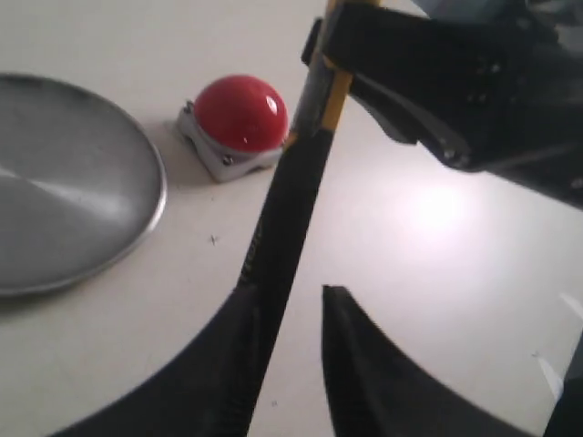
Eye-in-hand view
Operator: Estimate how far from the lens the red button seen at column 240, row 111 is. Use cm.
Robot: ~39.7 centimetres
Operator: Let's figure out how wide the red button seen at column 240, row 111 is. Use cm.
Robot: ~8.5 centimetres
